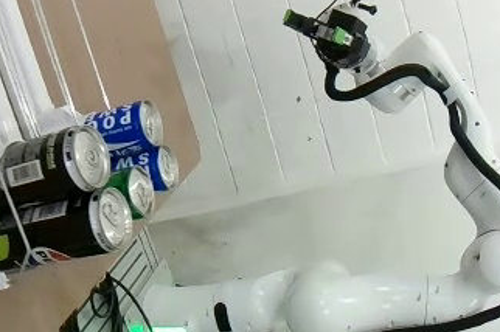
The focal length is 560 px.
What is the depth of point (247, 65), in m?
1.980
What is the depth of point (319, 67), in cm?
192.4
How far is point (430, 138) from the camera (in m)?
1.927
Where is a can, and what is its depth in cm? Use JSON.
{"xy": [90, 224], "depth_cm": 44.6}
